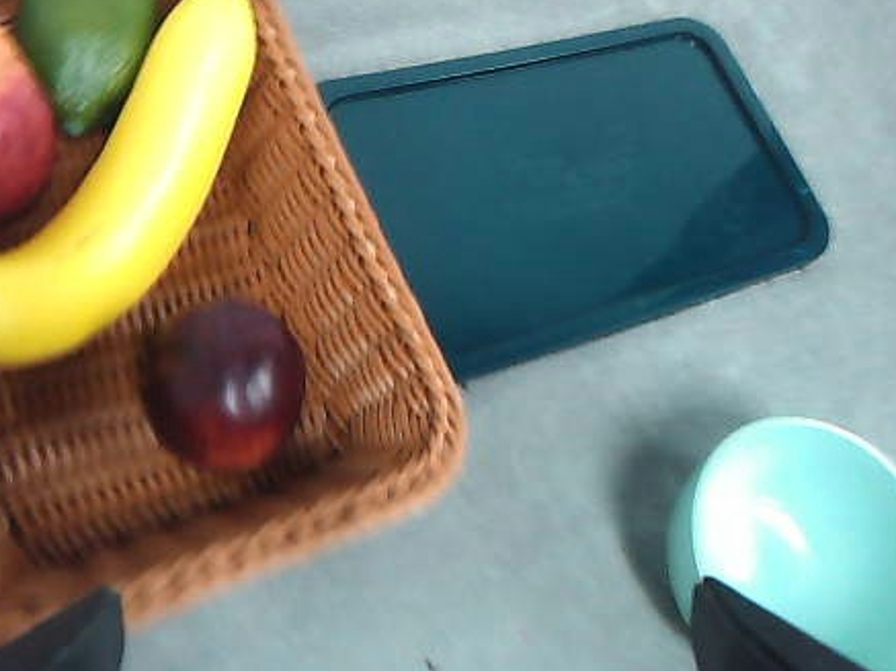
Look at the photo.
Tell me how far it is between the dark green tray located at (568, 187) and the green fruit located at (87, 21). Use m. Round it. 0.24
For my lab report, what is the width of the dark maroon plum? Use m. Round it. 0.06
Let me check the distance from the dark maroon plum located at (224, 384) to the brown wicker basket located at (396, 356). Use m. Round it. 0.07
